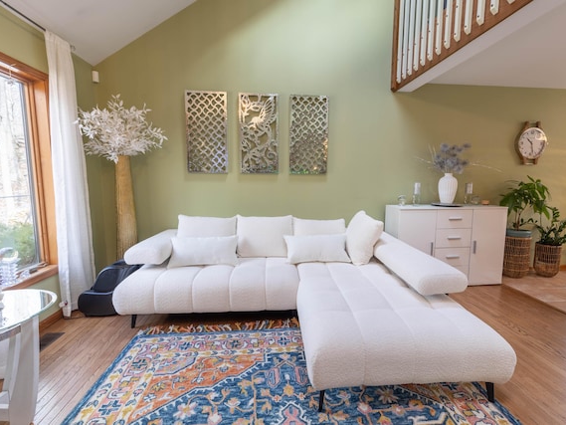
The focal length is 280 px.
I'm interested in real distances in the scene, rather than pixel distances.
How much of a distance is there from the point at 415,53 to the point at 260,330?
2.93 meters

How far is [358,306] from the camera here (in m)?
1.67

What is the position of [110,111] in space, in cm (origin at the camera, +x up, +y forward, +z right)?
(107, 308, -183)

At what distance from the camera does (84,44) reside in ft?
8.81

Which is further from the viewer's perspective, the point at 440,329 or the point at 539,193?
the point at 539,193

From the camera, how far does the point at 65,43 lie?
8.12 ft

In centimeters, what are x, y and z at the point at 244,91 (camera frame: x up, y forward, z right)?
(133, 307, -42)

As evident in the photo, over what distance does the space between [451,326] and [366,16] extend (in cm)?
323

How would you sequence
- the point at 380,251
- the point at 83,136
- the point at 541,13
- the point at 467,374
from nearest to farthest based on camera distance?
the point at 467,374 → the point at 541,13 → the point at 380,251 → the point at 83,136

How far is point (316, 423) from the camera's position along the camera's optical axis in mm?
1368

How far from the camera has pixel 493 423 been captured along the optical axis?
1.32 metres

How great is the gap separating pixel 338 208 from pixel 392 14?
2277mm

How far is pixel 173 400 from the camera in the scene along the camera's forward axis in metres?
1.54

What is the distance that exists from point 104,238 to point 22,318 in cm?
201

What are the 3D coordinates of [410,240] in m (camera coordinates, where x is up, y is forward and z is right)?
(-0.30, 2.97, 1.40)

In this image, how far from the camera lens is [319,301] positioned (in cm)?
174

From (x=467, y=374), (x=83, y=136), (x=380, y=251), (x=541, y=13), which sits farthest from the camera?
(x=83, y=136)

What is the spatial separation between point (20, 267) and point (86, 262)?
0.44m

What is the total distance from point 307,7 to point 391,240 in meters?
2.63

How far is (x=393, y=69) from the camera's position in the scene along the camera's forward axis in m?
3.09

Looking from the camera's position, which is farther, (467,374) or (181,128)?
(181,128)

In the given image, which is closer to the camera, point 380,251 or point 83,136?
point 380,251

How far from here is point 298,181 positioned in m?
3.21
